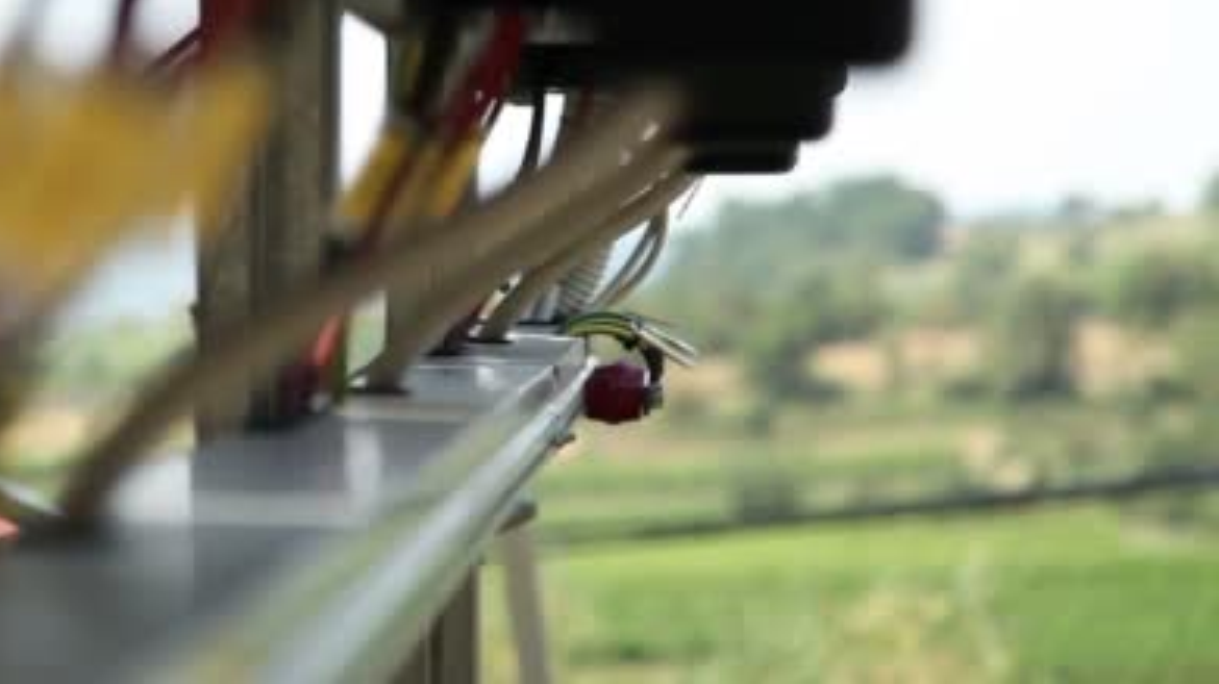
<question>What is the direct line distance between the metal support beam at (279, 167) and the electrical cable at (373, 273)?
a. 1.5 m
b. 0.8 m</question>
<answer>b.</answer>
